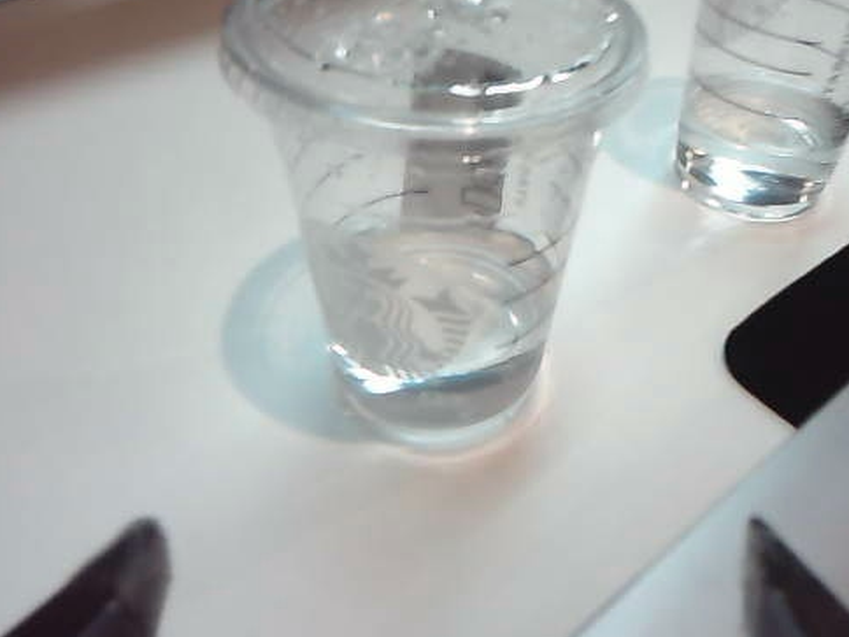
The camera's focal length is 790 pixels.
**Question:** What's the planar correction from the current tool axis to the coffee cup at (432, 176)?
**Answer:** left by 1.2 centimetres / up by 0.8 centimetres

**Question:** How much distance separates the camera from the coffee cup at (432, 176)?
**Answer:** approx. 16.8 centimetres

